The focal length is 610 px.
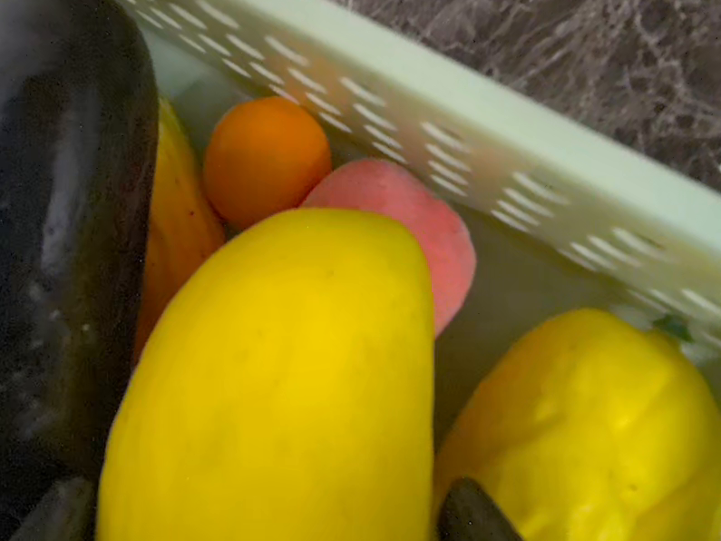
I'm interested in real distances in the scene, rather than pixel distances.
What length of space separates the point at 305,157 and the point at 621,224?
73 millimetres

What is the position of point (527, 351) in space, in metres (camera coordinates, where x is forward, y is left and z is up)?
(0.124, -0.030, -0.013)

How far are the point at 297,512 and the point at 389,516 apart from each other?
0.01 m

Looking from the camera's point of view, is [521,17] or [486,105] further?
[521,17]

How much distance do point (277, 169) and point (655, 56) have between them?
3.76 inches

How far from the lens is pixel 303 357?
0.08 meters

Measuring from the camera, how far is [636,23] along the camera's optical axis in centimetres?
15.5

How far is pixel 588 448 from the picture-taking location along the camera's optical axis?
0.11 meters

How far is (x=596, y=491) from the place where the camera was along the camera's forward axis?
112 millimetres

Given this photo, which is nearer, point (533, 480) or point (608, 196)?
point (608, 196)

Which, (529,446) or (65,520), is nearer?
(65,520)

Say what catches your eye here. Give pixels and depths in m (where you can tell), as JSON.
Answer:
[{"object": "glossy dark eggplant", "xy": [14, 238]}, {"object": "perforated green basket", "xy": [352, 76], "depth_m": 0.092}]

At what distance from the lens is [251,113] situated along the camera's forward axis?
0.14 meters

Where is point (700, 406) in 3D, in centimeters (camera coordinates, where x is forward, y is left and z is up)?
(11.9, -5.6, -2.0)

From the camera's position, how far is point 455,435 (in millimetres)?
130

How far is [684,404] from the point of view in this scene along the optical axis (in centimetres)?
11.7

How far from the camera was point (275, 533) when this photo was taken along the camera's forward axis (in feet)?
0.24
